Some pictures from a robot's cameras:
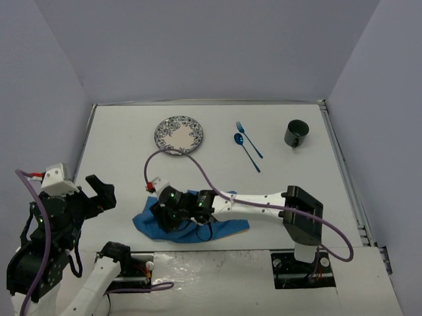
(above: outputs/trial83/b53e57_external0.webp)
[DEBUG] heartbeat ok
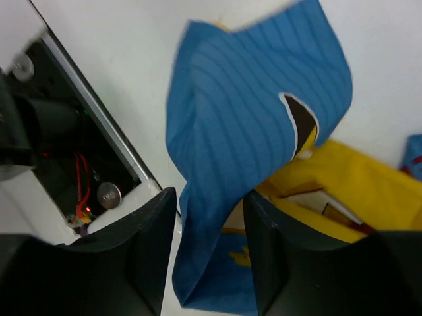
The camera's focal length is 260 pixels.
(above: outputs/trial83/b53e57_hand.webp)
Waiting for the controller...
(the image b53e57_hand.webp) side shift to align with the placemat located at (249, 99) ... 2.5 cm to the right
